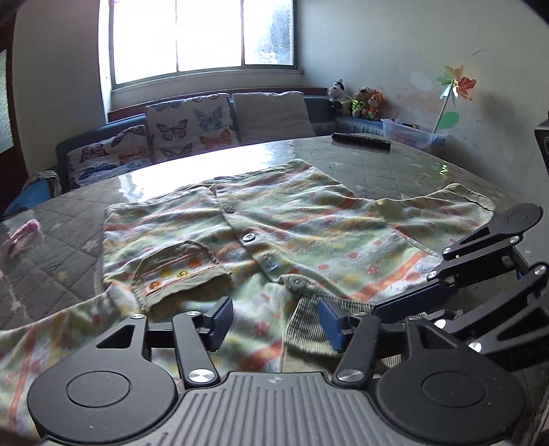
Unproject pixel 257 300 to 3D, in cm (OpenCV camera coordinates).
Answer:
(-1.5, 4.5, 18.9)

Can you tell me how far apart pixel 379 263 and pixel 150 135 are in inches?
67.48

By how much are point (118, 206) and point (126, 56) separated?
2.578 m

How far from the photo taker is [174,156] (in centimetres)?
152.4

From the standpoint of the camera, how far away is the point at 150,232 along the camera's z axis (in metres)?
0.282

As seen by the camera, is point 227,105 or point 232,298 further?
point 227,105

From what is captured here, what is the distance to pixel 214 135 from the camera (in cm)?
161.2

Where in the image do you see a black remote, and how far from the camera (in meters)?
(360, 140), 0.615 meters

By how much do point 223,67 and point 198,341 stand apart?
2.884 m

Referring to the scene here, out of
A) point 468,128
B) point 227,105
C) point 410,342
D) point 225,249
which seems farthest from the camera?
point 227,105

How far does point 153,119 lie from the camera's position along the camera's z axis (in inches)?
56.24

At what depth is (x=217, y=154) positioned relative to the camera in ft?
1.777

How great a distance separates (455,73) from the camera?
1011 mm

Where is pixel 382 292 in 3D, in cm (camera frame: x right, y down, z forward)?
(8.5, 4.1, 19.0)

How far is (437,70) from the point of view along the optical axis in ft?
3.936

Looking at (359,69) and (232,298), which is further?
(359,69)

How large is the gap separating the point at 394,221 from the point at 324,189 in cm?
10.8

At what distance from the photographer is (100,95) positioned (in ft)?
4.233
